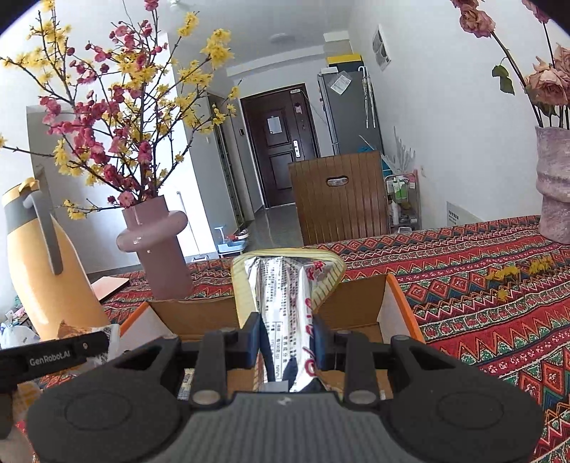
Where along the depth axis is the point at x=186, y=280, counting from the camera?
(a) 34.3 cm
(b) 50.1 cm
b
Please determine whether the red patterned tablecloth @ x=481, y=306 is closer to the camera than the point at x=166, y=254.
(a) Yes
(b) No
a
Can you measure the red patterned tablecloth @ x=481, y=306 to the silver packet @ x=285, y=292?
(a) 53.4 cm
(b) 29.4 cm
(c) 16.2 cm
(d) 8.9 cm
b
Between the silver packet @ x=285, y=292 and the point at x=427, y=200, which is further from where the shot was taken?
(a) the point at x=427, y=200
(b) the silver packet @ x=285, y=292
a
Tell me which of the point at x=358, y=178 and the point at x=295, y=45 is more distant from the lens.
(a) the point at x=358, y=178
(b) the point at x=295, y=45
b
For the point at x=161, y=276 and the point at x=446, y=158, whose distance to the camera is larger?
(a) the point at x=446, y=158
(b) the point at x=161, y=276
a
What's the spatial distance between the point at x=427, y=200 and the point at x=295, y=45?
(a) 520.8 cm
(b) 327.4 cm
b
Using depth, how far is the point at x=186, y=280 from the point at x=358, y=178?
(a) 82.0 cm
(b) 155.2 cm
a
